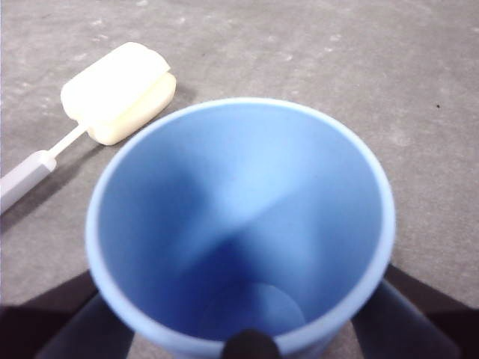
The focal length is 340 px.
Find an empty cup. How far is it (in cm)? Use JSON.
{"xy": [239, 224], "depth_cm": 14.0}
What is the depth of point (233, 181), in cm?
12.7
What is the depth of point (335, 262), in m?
0.108
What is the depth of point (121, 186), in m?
0.093
